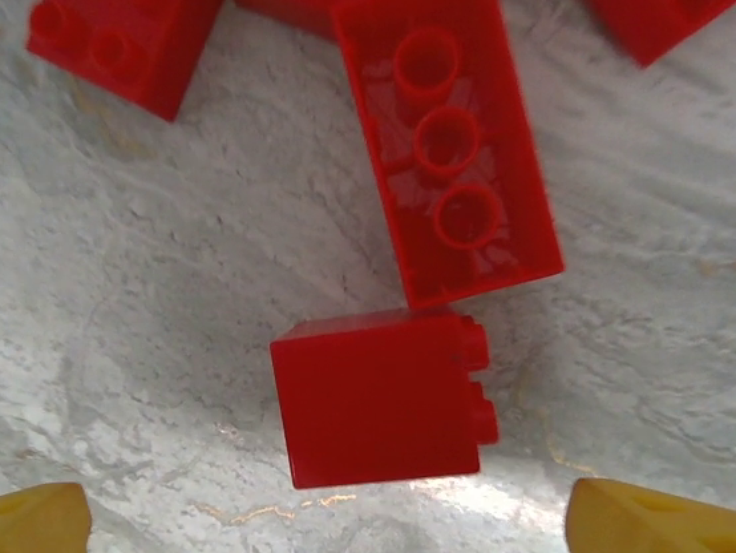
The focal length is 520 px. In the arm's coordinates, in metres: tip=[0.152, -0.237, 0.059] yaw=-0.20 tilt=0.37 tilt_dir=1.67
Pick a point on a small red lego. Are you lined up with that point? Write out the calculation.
Small red lego: at (134, 44)
Where the gripper would land: (332, 479)
Gap right in the picture: about -0.045 m
Gap up in the picture: about 0.093 m
Picture right, in the arm's axes = (cos(yaw), sin(yaw)) = (cos(-0.20), sin(-0.20)) = (0.980, -0.199)
Picture up, in the arm's axes = (-sin(yaw), cos(yaw)) = (0.199, 0.980)
Move = gap right * picture right + gap up * picture up = -0.045 * (0.980, -0.199) + 0.093 * (0.199, 0.980) = (-0.026, 0.100) m
Goal = tip + move = (0.152, -0.237) + (-0.026, 0.100) = (0.126, -0.137) m
Distance to move = sqrt((-0.026)^2 + 0.100^2) = 0.103 m
Lined up (within 0.02 m)? 0.103 >= 0.02, so no
